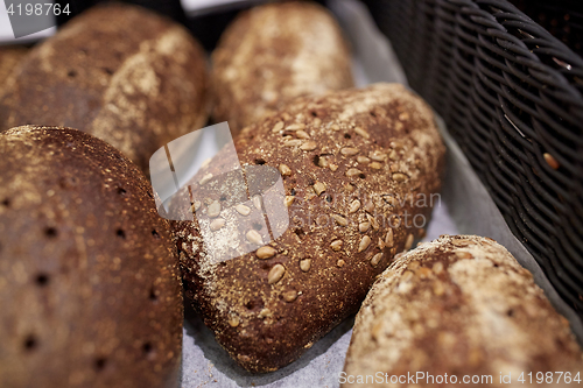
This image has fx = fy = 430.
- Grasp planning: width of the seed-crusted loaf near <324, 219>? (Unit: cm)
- It measures about 10.8 cm.
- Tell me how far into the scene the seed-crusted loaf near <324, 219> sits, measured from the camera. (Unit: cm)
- Around 23.1 cm.
